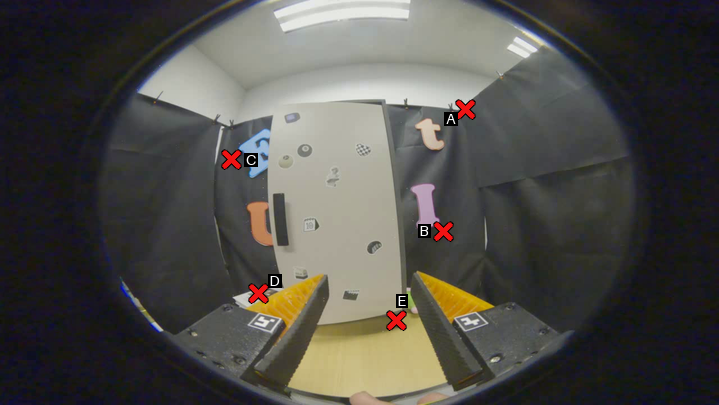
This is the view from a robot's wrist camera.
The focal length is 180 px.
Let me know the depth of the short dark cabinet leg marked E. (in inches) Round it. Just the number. 22
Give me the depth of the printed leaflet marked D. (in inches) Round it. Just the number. 26
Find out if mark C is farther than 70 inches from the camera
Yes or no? No.
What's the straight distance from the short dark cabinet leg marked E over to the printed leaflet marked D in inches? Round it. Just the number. 26
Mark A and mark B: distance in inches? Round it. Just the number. 39
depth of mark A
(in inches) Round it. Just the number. 38
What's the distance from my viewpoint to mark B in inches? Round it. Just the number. 41
